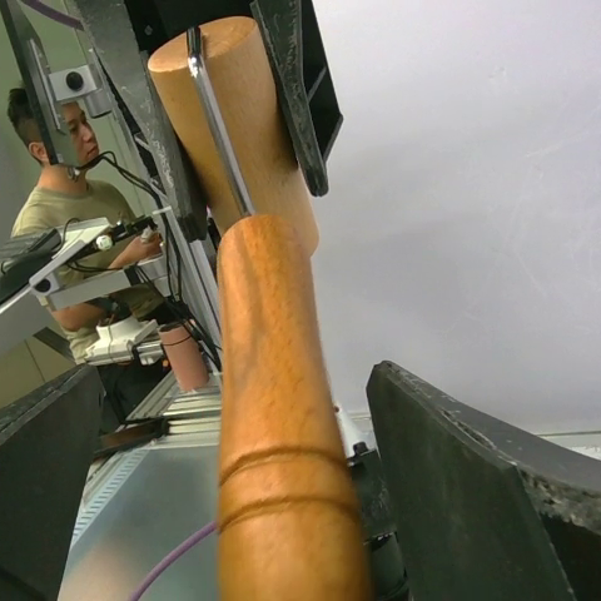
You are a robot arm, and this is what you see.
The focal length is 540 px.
How much more forward travel do the fingers need to be level with the rolling pin at column 233, row 49?
a: 0.198 m
b: 0.135 m
c: 0.092 m
-> c
Find the left/right offset of the slimmer wooden handle at column 288, row 513 relative to the tips of the gripper. Give it in m.
-> 0.010 m to the right
